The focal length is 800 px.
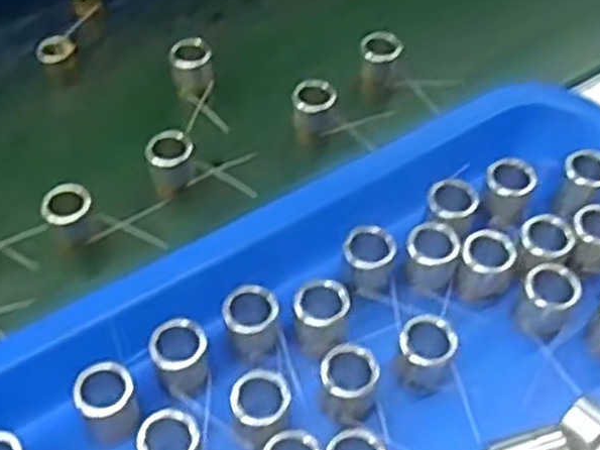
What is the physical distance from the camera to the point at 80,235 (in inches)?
15.59

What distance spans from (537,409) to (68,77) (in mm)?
320

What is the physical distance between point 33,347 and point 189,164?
0.136 metres

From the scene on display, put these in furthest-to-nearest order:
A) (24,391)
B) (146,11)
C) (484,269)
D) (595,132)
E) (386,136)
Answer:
(146,11) > (386,136) > (595,132) > (484,269) > (24,391)

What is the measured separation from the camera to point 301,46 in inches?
19.95

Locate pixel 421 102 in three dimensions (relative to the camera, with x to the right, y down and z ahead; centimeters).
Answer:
(7.0, -7.1, 47.0)

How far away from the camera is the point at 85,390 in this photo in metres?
0.316

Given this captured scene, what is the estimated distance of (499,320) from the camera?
36.8 centimetres

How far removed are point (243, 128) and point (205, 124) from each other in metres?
0.022

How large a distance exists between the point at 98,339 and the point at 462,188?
0.588 ft

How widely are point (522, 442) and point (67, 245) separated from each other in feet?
0.754

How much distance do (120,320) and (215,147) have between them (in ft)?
0.466

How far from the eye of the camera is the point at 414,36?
0.527 metres

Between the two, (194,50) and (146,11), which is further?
(146,11)

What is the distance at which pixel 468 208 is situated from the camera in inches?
14.89

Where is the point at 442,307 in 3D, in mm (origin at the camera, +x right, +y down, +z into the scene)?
(65, 38, 370)

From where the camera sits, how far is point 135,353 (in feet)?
1.106

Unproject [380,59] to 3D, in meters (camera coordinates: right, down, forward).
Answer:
(0.046, -0.094, 0.457)

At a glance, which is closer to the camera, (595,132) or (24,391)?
(24,391)

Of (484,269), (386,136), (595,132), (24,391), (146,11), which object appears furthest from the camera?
(146,11)

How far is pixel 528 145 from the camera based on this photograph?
41.1 cm

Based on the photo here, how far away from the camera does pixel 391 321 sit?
0.365 meters

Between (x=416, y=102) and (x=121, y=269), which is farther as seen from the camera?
(x=416, y=102)
